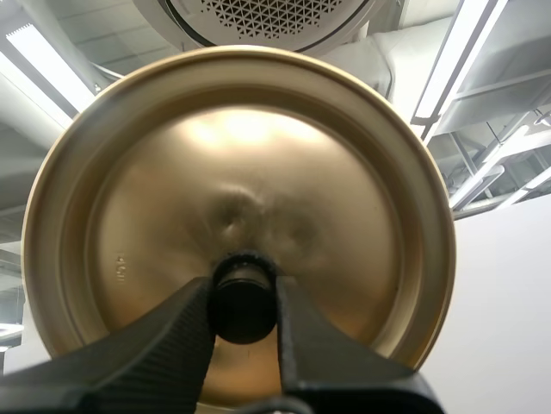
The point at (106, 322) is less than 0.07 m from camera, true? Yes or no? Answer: No.
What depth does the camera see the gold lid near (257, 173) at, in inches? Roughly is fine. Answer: 6 in.
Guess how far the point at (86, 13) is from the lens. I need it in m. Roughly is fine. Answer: 2.26 m.
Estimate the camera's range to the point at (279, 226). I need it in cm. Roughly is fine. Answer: 14 cm.
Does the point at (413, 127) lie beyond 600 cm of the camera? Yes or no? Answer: No.
